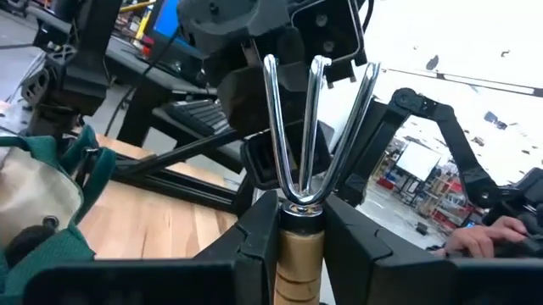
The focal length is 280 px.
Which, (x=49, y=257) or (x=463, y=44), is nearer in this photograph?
(x=49, y=257)

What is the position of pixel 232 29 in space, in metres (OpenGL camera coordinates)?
(-0.026, 0.080, -0.173)

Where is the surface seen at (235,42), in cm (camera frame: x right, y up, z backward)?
(-2.5, 7.2, -17.6)

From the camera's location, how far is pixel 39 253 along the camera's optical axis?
126 millimetres

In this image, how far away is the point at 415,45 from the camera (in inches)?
155.69

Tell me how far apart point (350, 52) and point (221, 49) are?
98 mm

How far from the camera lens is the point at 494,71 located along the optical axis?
137.87 inches

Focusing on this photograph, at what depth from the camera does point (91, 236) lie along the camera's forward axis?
0.33 meters

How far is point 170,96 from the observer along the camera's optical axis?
780 millimetres

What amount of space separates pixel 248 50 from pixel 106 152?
12.8 cm

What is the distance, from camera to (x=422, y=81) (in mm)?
3975

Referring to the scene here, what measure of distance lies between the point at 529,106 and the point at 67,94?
14.780ft

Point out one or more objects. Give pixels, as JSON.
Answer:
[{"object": "wooden-handled fork", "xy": [304, 161]}]

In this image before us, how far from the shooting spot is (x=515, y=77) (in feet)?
11.09

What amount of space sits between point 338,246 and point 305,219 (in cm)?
1.4

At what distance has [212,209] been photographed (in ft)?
1.70

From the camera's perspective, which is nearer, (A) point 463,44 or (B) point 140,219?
(B) point 140,219

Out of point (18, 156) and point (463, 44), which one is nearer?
point (18, 156)
